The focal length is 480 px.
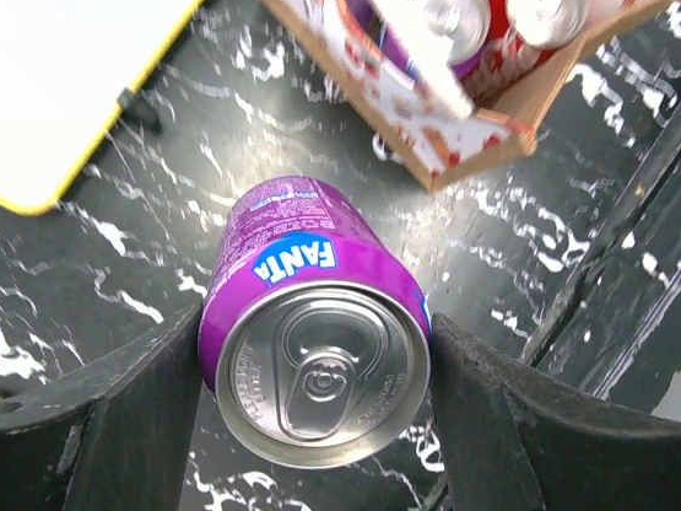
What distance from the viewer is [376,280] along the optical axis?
0.12 metres

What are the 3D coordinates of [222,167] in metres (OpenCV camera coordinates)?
(-0.096, -0.071, 0.388)

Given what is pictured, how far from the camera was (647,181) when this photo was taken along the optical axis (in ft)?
1.47

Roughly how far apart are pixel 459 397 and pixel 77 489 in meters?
0.07

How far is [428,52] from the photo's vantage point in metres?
0.18

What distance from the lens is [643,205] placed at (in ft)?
1.47

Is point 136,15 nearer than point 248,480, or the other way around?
point 136,15

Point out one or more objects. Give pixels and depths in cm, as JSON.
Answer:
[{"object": "purple Fanta can", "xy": [312, 331], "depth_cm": 11.5}]

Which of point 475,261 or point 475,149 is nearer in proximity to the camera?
point 475,149

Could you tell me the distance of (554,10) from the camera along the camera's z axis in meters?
0.30

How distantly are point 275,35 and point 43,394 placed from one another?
0.37m

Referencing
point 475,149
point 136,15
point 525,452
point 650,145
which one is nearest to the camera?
point 525,452

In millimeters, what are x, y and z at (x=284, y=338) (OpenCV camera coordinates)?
(-13, 20, 114)

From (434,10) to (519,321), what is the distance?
267 mm

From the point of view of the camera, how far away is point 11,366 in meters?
0.36

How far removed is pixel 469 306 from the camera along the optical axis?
0.42 metres

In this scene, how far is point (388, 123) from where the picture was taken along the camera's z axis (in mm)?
367

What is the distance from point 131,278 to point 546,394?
357 mm
